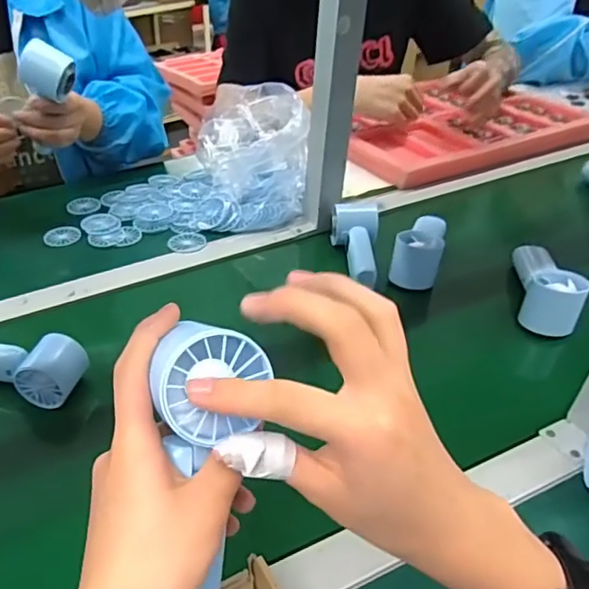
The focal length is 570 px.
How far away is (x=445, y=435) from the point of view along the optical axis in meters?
0.71

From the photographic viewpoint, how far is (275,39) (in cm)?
114.9

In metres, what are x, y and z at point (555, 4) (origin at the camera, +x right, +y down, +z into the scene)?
(0.498, -0.563, 1.302)

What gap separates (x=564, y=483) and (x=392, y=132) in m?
0.67

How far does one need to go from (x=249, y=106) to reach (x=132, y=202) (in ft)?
0.76

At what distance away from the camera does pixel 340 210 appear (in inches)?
30.19

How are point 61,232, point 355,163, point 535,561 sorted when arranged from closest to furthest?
point 535,561
point 61,232
point 355,163

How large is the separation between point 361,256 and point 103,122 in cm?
45.5

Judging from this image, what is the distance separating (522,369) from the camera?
68.8cm

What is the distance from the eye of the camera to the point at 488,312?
716 mm

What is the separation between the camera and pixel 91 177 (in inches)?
38.34

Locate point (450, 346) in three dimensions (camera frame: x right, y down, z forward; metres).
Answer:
(0.180, 0.066, 0.717)

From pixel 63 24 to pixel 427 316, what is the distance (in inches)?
25.86

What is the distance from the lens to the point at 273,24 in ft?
3.73

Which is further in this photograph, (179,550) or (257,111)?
(257,111)

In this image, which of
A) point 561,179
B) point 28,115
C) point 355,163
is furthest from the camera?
point 561,179

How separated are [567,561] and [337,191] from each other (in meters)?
0.58

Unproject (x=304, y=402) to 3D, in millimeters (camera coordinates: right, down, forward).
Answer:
(3, 46, 239)

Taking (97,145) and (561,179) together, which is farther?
(561,179)

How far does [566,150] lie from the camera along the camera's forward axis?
3.528 ft

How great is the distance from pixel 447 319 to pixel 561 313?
12.0 cm

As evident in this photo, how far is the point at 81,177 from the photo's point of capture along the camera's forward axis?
954mm

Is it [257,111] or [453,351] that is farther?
[257,111]
